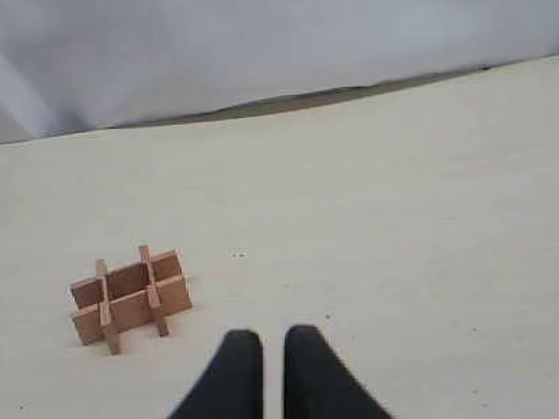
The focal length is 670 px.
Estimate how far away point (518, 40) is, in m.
0.615
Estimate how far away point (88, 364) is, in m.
0.413
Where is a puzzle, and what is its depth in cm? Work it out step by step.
Pixel: (137, 294)
Opposite edges: (72, 317), (184, 282)
Span in pixels = sqrt((184 - 72)**2 + (317 - 282)**2) = 117 px
Physical span ~ 7.5 cm
Distance = focal length * physical span / span in pixels = 670 * 7.5 / 117 = 42.9 cm
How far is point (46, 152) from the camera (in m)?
0.695
